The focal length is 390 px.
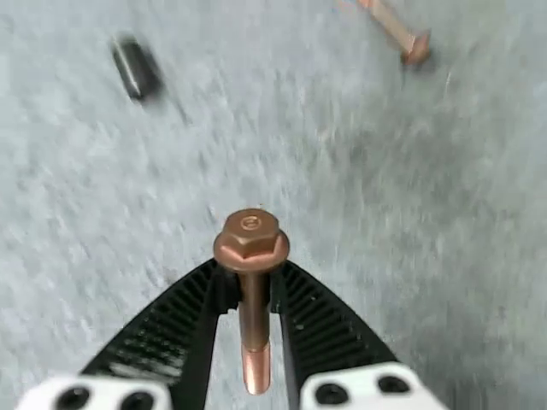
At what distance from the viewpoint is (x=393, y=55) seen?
0.786 ft

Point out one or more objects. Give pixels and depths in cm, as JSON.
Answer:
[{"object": "loose bolt", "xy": [395, 27], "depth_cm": 24.1}, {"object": "loose sleeve", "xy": [135, 67], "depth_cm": 25.2}]

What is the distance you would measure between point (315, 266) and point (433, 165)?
0.091m

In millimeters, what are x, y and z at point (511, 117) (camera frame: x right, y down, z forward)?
(145, -48, 227)

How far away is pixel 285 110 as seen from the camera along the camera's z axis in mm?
247

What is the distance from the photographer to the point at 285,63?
250mm

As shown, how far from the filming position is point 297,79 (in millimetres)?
248

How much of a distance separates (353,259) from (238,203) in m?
0.078

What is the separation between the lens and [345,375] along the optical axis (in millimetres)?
77

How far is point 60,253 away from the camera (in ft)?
0.854

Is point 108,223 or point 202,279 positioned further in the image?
point 108,223

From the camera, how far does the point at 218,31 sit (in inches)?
10.20

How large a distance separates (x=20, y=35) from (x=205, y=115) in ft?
0.506

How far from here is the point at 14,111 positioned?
0.277m

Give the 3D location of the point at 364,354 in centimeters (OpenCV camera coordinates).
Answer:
(2.3, 3.4, 8.7)

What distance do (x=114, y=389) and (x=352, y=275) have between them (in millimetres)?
177

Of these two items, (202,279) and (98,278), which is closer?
(202,279)

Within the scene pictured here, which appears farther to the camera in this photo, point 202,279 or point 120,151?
point 120,151
